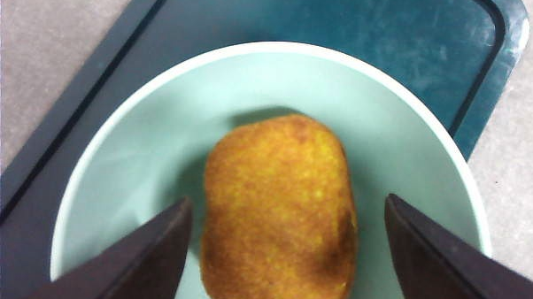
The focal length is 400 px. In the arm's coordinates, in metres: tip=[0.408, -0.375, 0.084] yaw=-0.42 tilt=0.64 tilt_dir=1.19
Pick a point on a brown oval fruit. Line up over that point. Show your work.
Brown oval fruit: at (279, 221)
Going straight down, the gripper lands at: (293, 208)
Error right in the picture ~ -0.005 m
Error up in the picture ~ -0.004 m
Picture right, in the arm's axes = (cos(yaw), sin(yaw)) = (cos(-0.42), sin(-0.42)) = (0.913, -0.408)
Picture up, in the arm's axes = (-sin(yaw), cos(yaw)) = (0.408, 0.913)
Move = error right * picture right + error up * picture up = -0.005 * (0.913, -0.408) + (-0.004) * (0.408, 0.913) = (-0.006, -0.002) m
Target = tip + move = (0.408, -0.375) + (-0.006, -0.002) = (0.402, -0.377) m
Distance to move = sqrt((-0.006)**2 + (-0.002)**2) = 0.006 m
Lined up already (within 0.02 m)? 0.006 < 0.02, so yes
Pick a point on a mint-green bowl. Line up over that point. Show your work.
Mint-green bowl: at (398, 138)
Going straight down, the gripper lands at: (293, 208)
Error right in the picture ~ 0.035 m
Error up in the picture ~ 0.022 m
Picture right, in the arm's axes = (cos(yaw), sin(yaw)) = (cos(-0.42), sin(-0.42)) = (0.913, -0.408)
Picture up, in the arm's axes = (-sin(yaw), cos(yaw)) = (0.408, 0.913)
Move = error right * picture right + error up * picture up = 0.035 * (0.913, -0.408) + 0.022 * (0.408, 0.913) = (0.041, 0.006) m
Target = tip + move = (0.408, -0.375) + (0.041, 0.006) = (0.449, -0.369) m
Distance to move = sqrt(0.041**2 + 0.006**2) = 0.041 m
Lined up already (within 0.02 m)? 0.041 >= 0.02, so no
